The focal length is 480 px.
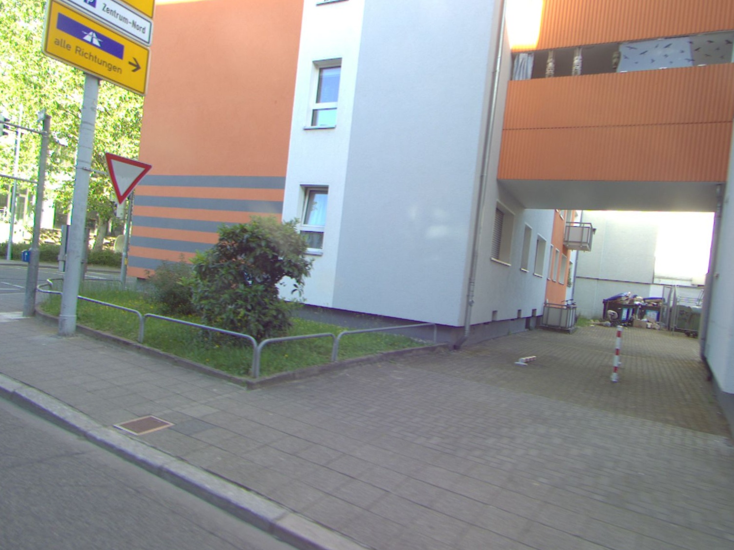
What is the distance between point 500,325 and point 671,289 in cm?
1980

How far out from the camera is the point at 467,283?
9511 millimetres

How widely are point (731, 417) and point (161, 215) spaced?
1324 centimetres

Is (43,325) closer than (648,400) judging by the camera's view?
No

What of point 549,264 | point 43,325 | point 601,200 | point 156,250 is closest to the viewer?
point 43,325

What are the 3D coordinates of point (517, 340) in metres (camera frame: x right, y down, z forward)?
(4.07, 1.71, 12.81)

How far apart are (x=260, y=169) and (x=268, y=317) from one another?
19.9 feet

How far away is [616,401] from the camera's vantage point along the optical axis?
6468mm

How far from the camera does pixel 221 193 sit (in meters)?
12.5

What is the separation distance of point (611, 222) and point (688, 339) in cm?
949

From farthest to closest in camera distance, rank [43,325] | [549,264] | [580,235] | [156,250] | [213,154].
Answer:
1. [580,235]
2. [549,264]
3. [156,250]
4. [213,154]
5. [43,325]

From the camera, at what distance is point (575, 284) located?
29.0m

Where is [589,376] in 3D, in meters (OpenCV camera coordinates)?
(3.90, 1.72, 8.22)

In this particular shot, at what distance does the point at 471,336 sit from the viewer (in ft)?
35.5

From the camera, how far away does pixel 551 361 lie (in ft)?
31.6

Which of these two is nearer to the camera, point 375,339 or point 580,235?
point 375,339

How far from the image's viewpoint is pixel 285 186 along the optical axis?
11.5 metres

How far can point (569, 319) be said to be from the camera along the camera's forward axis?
1855 centimetres

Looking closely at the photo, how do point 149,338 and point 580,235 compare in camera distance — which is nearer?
point 149,338

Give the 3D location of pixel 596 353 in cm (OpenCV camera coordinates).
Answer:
(579, 191, 1184)

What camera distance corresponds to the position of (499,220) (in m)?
12.6

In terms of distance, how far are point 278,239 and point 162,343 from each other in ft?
7.13

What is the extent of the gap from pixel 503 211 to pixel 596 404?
7069mm
